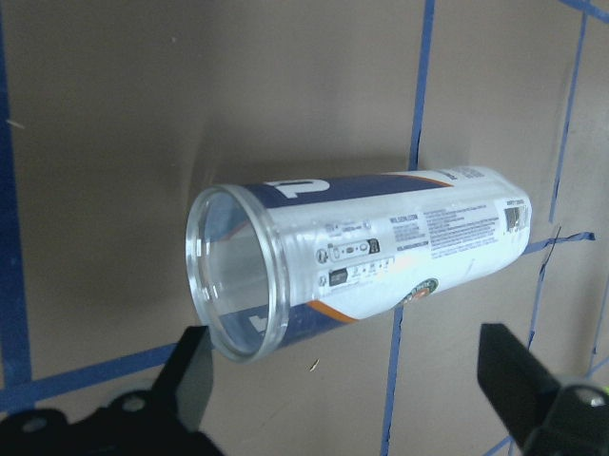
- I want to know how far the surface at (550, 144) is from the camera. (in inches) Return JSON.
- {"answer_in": 17.5}
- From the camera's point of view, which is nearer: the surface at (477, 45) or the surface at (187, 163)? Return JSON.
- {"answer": "surface at (187, 163)"}
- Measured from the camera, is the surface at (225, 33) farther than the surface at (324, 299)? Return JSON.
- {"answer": true}
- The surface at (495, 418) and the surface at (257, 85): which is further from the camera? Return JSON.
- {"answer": "surface at (495, 418)"}
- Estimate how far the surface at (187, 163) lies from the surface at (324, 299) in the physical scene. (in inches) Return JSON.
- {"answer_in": 3.6}
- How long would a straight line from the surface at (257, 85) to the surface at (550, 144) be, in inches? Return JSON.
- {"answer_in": 13.6}
